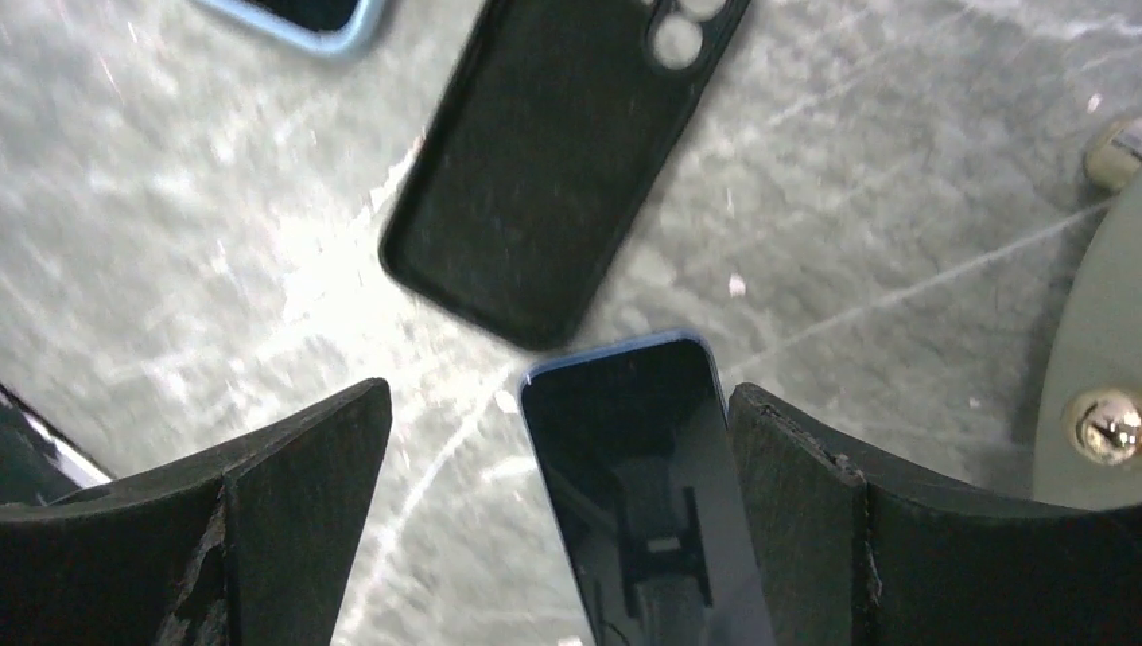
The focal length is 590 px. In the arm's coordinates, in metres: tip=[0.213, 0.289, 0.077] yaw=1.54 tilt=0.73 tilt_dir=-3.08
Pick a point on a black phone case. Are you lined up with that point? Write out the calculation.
Black phone case: at (564, 111)
Spot straight below the gripper: (581, 344)
Offset right in the image ≈ -0.005 m
Offset up in the image ≈ 0.082 m
Image right, in the arm's axes = (cos(yaw), sin(yaw)) = (cos(1.54), sin(1.54)) = (0.031, 1.000)
Image up, in the arm's axes = (-sin(yaw), cos(yaw)) = (-1.000, 0.031)
Move = offset right * image right + offset up * image up = -0.005 * (0.031, 1.000) + 0.082 * (-1.000, 0.031) = (-0.082, -0.002) m
Target = tip + move = (0.213, 0.289) + (-0.082, -0.002) = (0.131, 0.287) m
Length of the move = sqrt((-0.082)^2 + (-0.002)^2) = 0.082 m
Lined up (within 0.02 m)? 0.082 >= 0.02, so no
